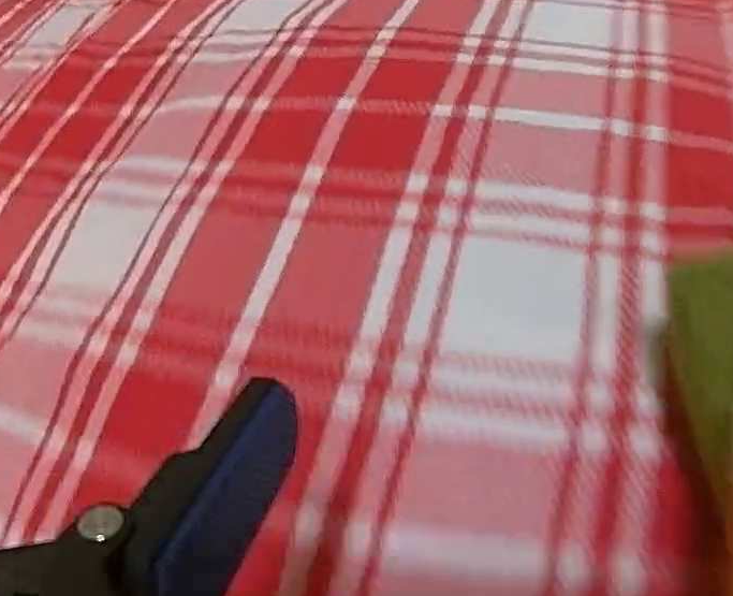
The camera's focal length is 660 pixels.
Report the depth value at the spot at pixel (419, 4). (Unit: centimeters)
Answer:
30.7
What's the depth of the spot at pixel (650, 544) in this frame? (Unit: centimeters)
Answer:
14.7
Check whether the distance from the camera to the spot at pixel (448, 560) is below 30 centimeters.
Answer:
Yes.
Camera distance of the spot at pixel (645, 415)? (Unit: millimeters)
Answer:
168
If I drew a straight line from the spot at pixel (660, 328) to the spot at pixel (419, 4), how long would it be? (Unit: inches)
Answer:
8.3
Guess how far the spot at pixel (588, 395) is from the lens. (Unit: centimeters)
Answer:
17.5
